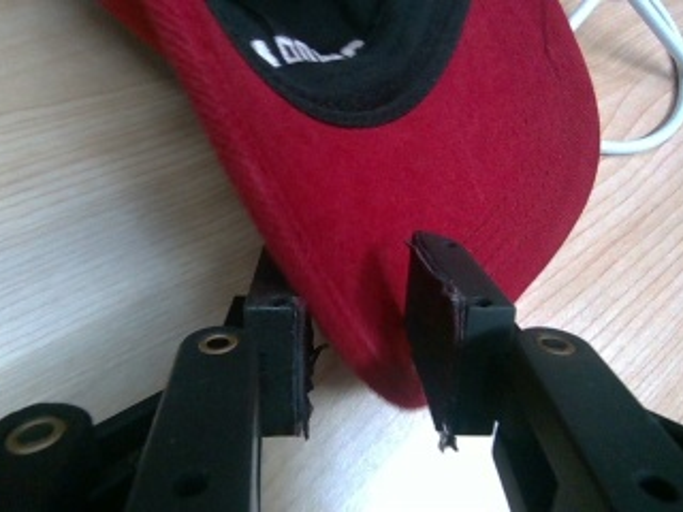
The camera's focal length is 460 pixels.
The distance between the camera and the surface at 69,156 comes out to 136 millimeters.
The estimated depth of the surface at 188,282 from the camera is 134 millimeters.
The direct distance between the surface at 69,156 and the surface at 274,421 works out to 108 millimeters.
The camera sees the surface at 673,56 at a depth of 224 millimeters.
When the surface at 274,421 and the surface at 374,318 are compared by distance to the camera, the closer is the surface at 274,421.
